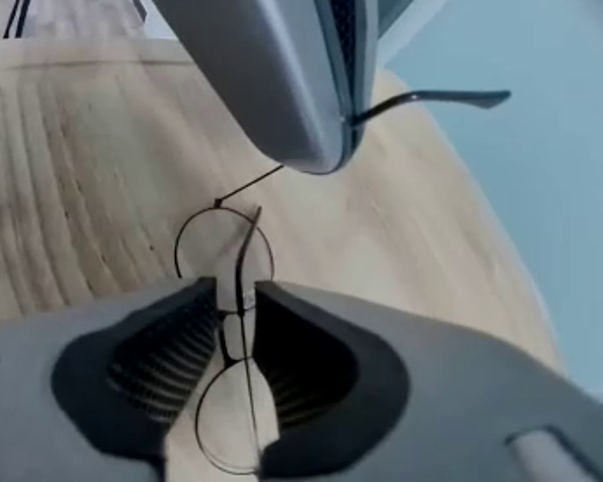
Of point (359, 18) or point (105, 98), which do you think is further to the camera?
point (105, 98)

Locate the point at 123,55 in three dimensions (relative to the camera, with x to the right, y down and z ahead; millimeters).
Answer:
(-115, -117, 116)

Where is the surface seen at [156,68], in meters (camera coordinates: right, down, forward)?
(-0.095, -0.112, 0.132)

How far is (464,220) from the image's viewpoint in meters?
0.360

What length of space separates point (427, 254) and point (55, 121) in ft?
0.989

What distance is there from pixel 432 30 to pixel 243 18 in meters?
0.886

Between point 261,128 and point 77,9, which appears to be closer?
point 261,128

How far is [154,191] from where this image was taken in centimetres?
11.4

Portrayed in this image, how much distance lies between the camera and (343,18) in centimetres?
7.8

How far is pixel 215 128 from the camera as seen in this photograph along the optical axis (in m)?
0.150

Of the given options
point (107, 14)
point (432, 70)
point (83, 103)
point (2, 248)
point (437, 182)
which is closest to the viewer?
point (2, 248)

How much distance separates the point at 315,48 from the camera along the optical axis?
6.3cm

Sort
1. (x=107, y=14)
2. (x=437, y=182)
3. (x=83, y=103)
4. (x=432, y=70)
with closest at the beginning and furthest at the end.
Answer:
(x=83, y=103) < (x=437, y=182) < (x=432, y=70) < (x=107, y=14)

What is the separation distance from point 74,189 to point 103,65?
0.296 ft

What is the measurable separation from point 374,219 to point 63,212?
0.690ft

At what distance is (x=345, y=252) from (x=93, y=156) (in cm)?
16.2

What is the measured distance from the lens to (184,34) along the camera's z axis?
0.188 feet

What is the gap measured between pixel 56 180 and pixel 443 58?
0.922 m

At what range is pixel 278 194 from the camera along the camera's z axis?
0.543 ft

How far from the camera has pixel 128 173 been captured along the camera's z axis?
0.349 ft

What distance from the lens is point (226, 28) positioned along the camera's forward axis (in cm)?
5.2

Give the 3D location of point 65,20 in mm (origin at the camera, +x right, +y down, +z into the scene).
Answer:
(-1232, -1102, 691)

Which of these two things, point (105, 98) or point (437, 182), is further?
point (437, 182)
